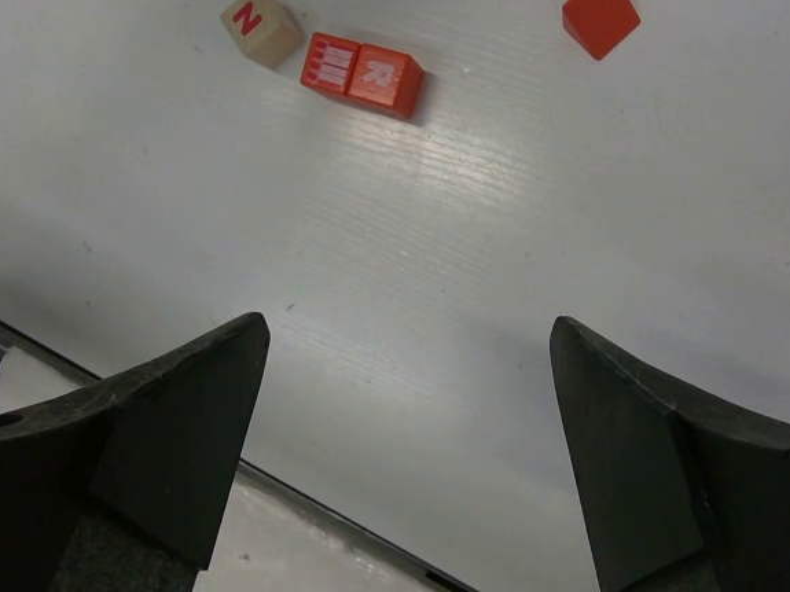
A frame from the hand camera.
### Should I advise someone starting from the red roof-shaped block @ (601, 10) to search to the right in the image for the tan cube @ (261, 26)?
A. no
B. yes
A

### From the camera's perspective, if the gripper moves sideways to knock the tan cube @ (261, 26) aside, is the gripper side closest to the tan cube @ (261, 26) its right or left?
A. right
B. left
B

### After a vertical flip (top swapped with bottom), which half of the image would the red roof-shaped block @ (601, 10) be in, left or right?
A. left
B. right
B

